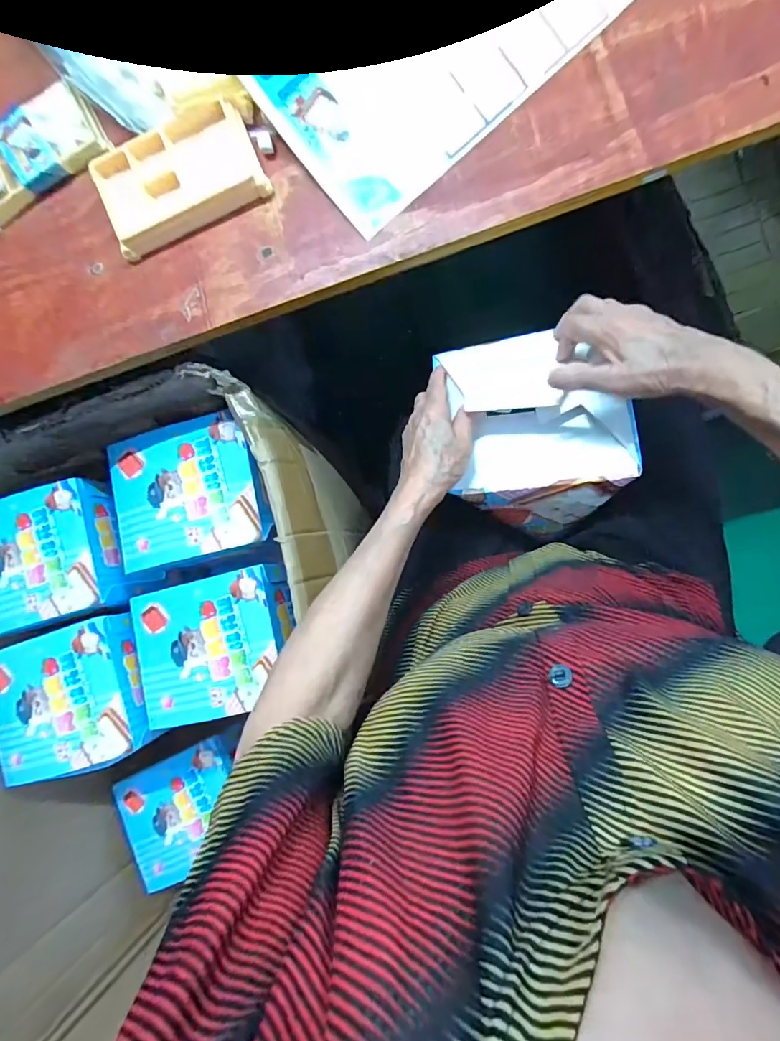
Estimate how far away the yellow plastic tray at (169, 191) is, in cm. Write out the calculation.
Opposite edges: (106, 215), (253, 144)
Actual size ≈ 13.6 cm
Size in pixels = √((253 - 106)² + (215 - 144)²) = 163 px
Focal length ≈ 470 px
Depth = focal length · actual size / size in pixels = 470 · 13.6 / 163 = 39.2 cm
